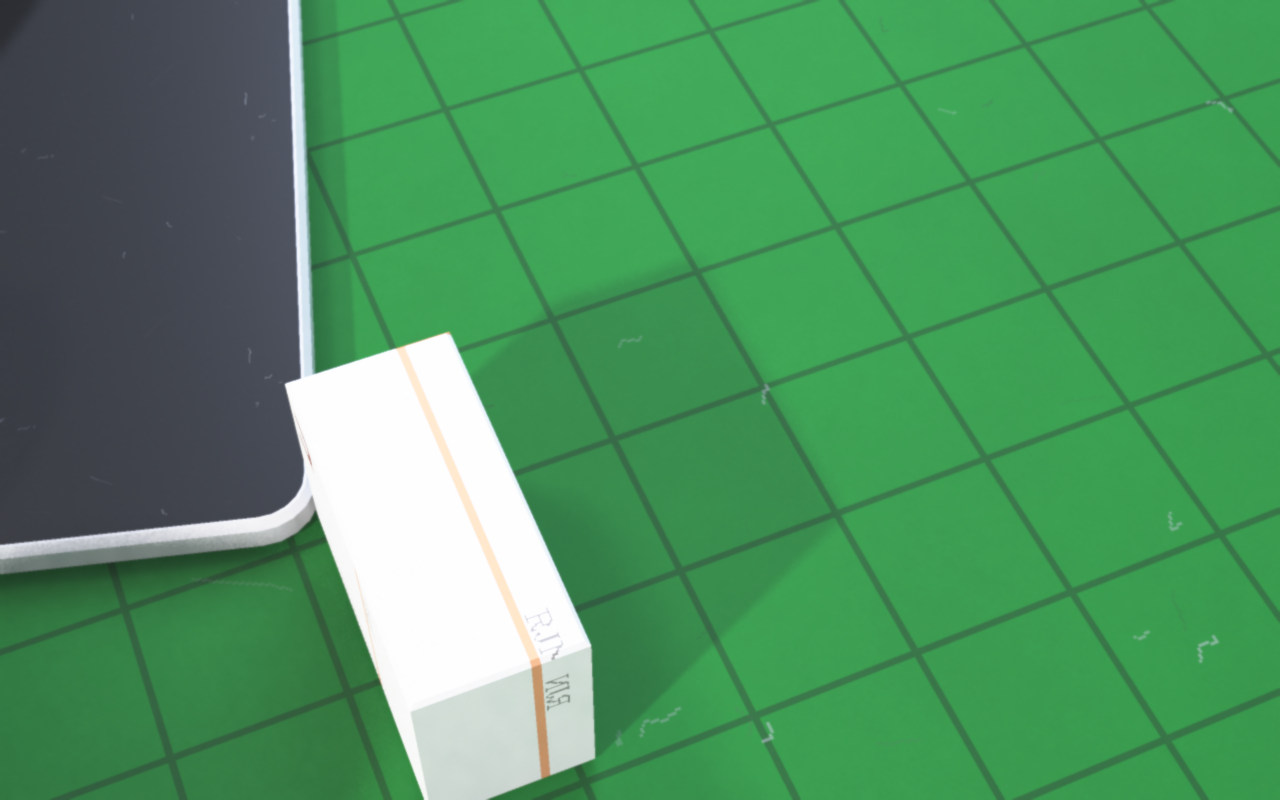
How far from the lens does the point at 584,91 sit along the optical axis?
16.68 inches

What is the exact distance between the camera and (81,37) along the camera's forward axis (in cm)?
42.1

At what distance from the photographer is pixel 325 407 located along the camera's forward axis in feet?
1.055

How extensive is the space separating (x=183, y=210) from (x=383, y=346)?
5.2 centimetres

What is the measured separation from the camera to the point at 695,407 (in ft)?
1.224

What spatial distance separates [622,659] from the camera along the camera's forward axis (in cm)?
34.1

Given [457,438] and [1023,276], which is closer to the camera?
[457,438]

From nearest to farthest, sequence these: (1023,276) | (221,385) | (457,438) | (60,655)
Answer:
(457,438), (60,655), (221,385), (1023,276)

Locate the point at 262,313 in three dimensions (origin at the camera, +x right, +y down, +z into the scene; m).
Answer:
(-0.074, -0.017, 0.376)

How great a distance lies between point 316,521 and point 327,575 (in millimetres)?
12

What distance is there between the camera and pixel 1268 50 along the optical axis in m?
0.432

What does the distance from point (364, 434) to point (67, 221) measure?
0.358ft

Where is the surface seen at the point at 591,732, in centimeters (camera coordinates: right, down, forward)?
(-0.8, 5.6, 32.0)

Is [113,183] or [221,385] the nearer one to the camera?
[221,385]

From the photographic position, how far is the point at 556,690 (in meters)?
0.303

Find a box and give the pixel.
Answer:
[446, 572]

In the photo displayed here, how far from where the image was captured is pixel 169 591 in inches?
13.72

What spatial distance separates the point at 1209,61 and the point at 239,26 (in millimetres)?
217
